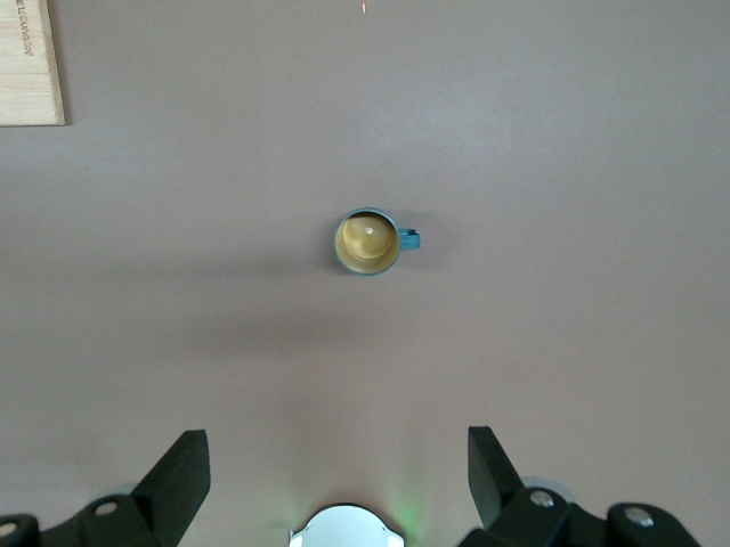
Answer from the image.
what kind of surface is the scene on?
It's a plain, smooth grey surface with some soft shadows on it.

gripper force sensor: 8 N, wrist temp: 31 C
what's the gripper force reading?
The gripper force reads 8 N.

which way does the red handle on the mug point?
The mug's handle is blue, not red, and it points to the right of the image.

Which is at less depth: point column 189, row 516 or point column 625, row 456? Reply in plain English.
Between point column 625, row 456 and point column 189, row 516, the nearer to the camera turns out to be point column 189, row 516.

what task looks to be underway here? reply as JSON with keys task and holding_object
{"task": "probably approaching a mug to pick it up", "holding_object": false}

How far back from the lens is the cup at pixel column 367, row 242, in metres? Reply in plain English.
The cup at pixel column 367, row 242 has a depth from the camera of 0.623 meters.

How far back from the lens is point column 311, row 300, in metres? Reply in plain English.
Point column 311, row 300 is at a depth of 0.651 meters.

